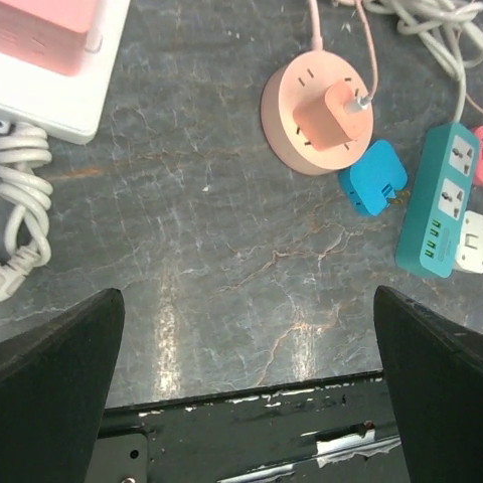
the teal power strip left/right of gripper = right
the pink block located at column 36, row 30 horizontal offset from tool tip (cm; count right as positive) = -11
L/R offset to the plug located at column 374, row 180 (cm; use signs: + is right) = 12
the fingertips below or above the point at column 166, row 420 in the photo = above
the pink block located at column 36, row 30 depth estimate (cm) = 22
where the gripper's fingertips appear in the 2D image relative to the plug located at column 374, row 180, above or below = below
